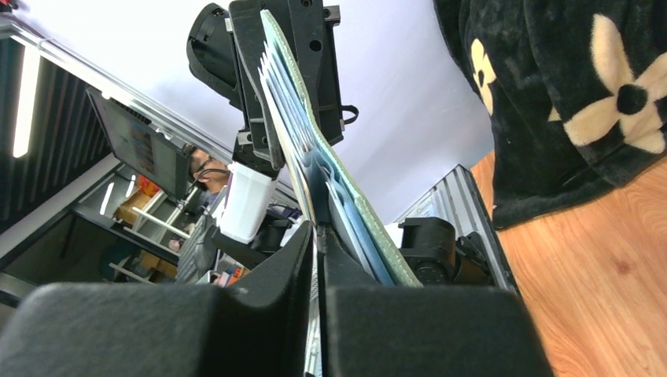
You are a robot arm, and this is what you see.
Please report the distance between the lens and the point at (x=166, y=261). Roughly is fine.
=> around 4.21m
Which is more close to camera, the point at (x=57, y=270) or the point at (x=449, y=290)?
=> the point at (x=449, y=290)
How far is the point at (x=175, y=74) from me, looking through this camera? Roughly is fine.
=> around 0.70m
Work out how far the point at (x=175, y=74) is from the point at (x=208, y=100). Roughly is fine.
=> around 0.08m
